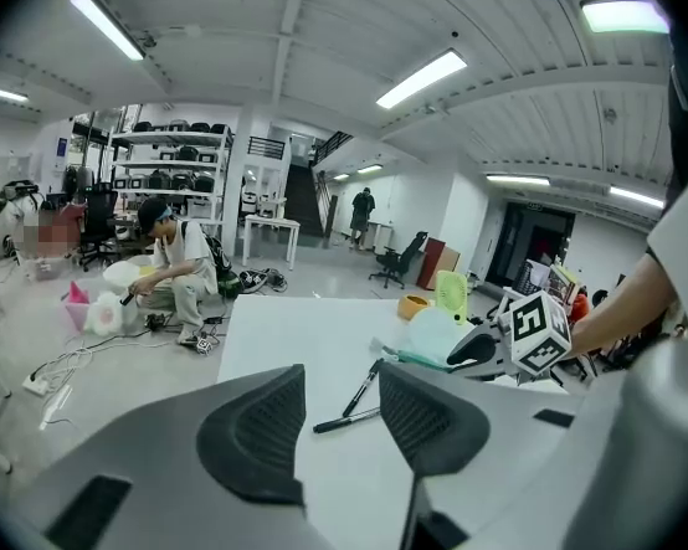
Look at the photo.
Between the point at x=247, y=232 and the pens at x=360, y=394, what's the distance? 272 centimetres
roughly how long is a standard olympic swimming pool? an olympic swimming pool is 50 metres long.
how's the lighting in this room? bright, from ceiling lights
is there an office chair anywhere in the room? yes, there are black office chairs in the background.
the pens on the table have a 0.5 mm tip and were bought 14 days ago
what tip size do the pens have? 0.5 mm
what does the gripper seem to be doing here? it looks like it's getting ready to pick up a pen from the white table.
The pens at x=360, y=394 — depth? 24 centimetres
